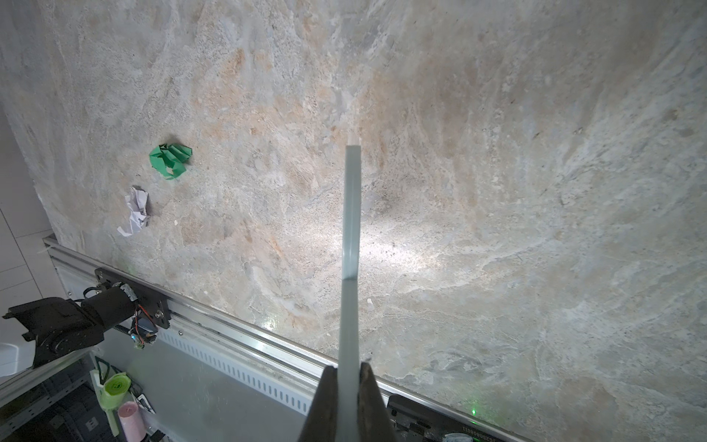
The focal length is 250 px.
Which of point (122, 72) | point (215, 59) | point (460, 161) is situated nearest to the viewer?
point (460, 161)

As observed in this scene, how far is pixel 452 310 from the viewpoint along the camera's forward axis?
9.62 inches

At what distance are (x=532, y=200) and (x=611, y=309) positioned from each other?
10.1 cm

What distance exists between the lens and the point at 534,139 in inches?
6.94

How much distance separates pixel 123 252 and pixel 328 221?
0.43 m

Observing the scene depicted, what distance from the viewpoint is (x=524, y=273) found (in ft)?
0.68

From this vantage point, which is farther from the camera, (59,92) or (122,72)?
(59,92)

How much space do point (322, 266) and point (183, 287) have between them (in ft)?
0.92

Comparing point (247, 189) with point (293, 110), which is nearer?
point (293, 110)

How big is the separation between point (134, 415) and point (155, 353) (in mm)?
307

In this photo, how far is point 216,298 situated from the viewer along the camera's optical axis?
393 millimetres

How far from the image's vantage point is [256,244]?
31.9cm

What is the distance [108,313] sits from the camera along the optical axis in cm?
43.6

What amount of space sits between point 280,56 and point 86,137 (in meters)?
0.38

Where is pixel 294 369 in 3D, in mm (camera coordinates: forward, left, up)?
(373, 69, -183)

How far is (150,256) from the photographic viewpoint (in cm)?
42.9

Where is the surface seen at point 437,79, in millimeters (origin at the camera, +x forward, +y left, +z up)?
(187, -73, 113)

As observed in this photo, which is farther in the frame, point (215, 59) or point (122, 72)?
point (122, 72)

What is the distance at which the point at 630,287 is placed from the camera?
18.3cm

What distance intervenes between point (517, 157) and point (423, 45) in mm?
104

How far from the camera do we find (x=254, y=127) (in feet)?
0.86

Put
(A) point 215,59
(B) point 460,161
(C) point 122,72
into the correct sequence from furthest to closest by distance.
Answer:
1. (C) point 122,72
2. (A) point 215,59
3. (B) point 460,161

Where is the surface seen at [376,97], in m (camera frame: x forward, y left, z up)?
(0.207, -0.030, 0.111)
